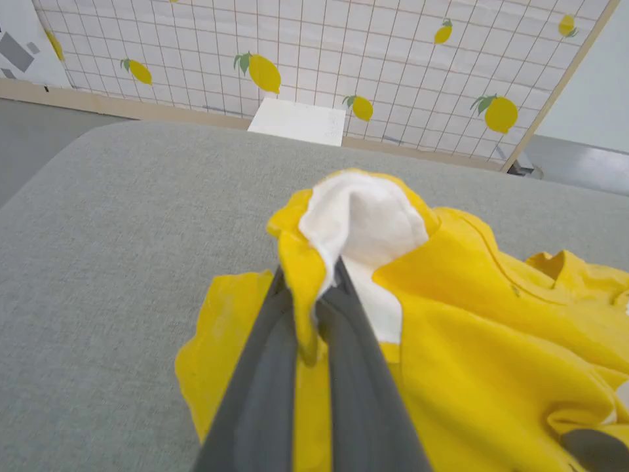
<question>Tell me the distance from the camera to the lemon-printed grid panel located at (341, 59).</question>
<answer>About 29.0 inches.</answer>
<question>At what distance from the camera does point (417, 261) appear?</question>
<answer>About 5.3 inches.</answer>
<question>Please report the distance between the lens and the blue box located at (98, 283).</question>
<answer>Not found.</answer>
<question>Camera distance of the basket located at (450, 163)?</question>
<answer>Not visible.</answer>
